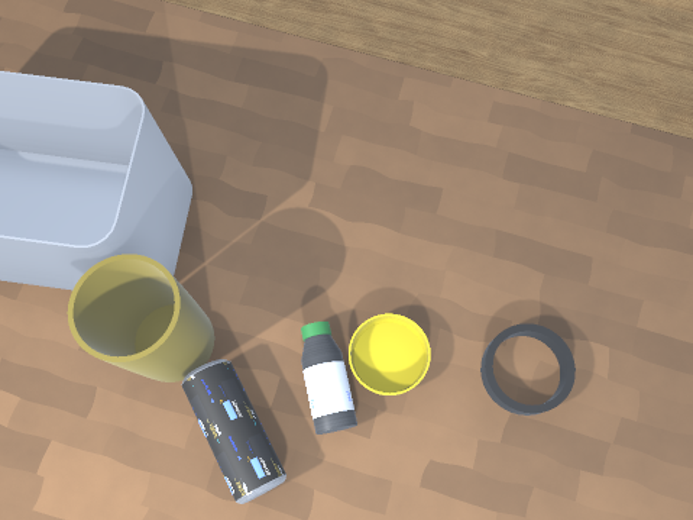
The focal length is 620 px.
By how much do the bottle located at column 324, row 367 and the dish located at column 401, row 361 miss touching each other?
0.5 cm
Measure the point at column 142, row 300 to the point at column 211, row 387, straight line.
12.1 cm
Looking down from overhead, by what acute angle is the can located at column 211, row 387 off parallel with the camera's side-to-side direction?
62°
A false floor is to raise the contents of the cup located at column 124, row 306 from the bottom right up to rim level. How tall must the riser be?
13.9 cm
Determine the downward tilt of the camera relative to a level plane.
71°
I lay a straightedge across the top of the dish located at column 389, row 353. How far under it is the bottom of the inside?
2.0 cm
